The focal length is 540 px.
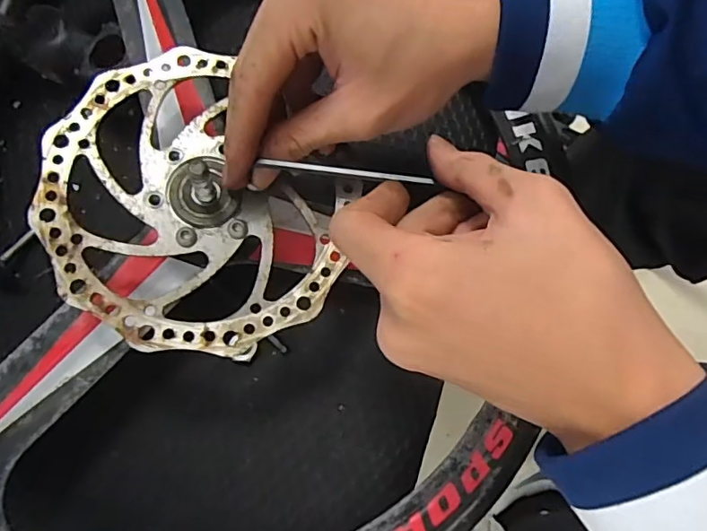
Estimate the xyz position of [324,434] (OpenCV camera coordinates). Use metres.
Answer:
(-0.016, 0.093, 0.298)

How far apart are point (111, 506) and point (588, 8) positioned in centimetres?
32.9

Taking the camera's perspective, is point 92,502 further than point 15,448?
Yes

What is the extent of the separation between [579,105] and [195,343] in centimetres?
20.5

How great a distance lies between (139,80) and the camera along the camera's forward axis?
27.0 centimetres

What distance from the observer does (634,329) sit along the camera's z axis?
167 mm

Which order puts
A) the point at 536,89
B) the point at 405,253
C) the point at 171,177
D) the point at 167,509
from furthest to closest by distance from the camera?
the point at 167,509
the point at 171,177
the point at 536,89
the point at 405,253

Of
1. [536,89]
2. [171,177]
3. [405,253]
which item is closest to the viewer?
[405,253]

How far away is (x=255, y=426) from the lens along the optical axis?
0.30 m

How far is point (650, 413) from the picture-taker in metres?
0.16

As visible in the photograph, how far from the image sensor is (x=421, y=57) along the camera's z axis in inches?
8.54

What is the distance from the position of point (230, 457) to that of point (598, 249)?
0.718 feet

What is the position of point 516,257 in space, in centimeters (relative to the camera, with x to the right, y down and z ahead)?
(5.2, -0.2, 17.2)

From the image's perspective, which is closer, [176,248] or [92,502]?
[176,248]

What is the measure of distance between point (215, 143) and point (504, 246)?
0.517 feet

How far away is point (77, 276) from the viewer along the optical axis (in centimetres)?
24.3

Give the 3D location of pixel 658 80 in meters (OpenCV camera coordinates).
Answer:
(0.123, -0.074, 0.218)

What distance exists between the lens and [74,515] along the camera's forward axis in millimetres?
289

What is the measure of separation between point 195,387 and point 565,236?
0.22m

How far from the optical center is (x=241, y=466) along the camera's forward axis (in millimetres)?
292

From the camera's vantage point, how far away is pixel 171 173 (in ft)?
0.85

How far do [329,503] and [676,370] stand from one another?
7.52 inches

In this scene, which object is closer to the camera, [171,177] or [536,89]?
[536,89]
